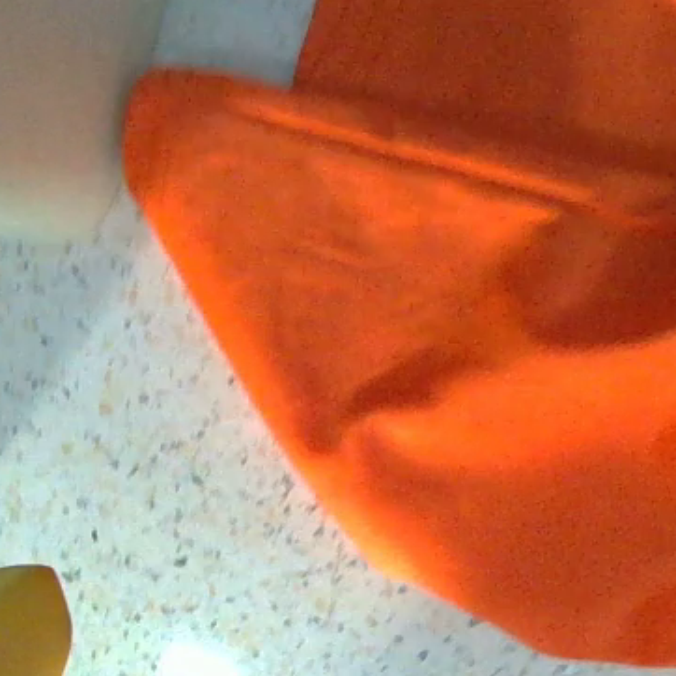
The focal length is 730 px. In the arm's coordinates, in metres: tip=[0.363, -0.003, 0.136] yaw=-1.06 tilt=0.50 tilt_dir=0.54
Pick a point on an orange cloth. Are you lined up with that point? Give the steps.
Orange cloth: pixel (531, 277)
Where the gripper would land: (431, 478)
Gap right in the picture ≈ 0.028 m
Gap up in the picture ≈ 0.056 m
Picture right, in the arm's axes = (cos(yaw), sin(yaw)) = (cos(-1.06), sin(-1.06)) = (0.489, -0.872)
Picture up, in the arm's axes = (-sin(yaw), cos(yaw)) = (0.872, 0.489)
Move = gap right × picture right + gap up × picture up = 0.028 × (0.489, -0.872) + 0.056 × (0.872, 0.489) = (0.063, 0.003) m
Target = tip + move = (0.363, -0.003) + (0.063, 0.003) = (0.426, 0.000) m
Length of the move = √(0.063² + 0.003²) = 0.063 m
Lined up (within 0.02 m)? 0.063 ≥ 0.02, so no
